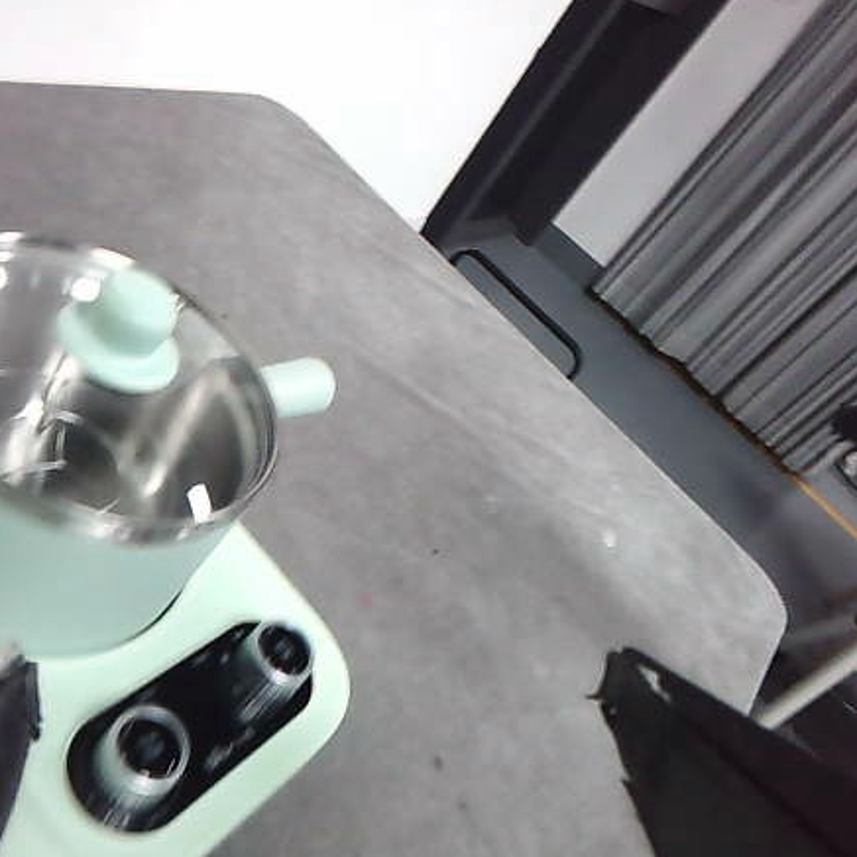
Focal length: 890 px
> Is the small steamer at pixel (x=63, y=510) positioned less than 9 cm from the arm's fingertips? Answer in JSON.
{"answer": false}
